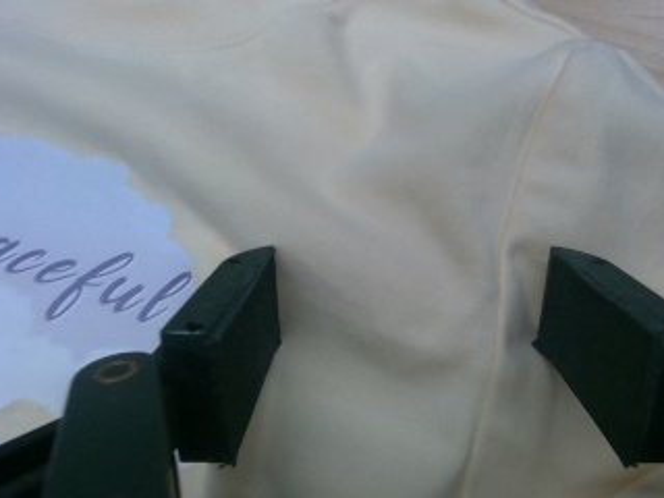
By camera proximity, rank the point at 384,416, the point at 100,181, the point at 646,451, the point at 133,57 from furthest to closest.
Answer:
1. the point at 133,57
2. the point at 100,181
3. the point at 384,416
4. the point at 646,451

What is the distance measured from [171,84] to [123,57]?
0.019m

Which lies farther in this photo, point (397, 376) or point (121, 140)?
point (121, 140)

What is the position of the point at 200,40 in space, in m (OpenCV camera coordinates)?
(-0.039, -0.062, 0.138)

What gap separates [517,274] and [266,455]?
0.063 metres

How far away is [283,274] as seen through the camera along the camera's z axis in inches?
3.86

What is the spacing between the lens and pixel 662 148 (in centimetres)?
10.8

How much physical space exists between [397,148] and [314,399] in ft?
0.207

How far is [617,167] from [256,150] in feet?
0.296

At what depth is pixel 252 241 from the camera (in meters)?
0.101

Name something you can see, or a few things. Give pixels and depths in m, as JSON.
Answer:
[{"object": "shirt", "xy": [422, 187], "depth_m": 0.107}]

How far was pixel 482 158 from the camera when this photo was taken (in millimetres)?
111

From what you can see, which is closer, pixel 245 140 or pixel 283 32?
pixel 245 140

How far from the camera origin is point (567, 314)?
0.270 feet

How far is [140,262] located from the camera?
0.099 m

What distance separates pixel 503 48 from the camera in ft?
0.459

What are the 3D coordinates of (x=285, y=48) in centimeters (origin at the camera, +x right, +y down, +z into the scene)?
(-1.4, -6.0, 13.5)

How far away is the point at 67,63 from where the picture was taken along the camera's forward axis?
0.421ft
